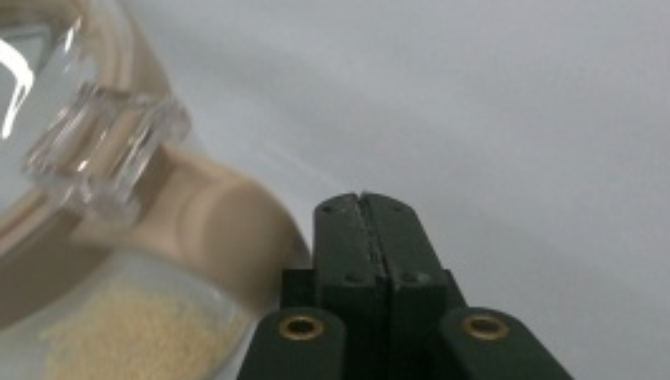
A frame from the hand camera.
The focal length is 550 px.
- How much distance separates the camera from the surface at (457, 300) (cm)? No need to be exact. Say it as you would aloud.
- eight centimetres
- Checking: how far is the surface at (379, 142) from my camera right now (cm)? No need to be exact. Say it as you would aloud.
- nineteen centimetres
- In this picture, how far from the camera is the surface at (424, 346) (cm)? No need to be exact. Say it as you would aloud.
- eight centimetres
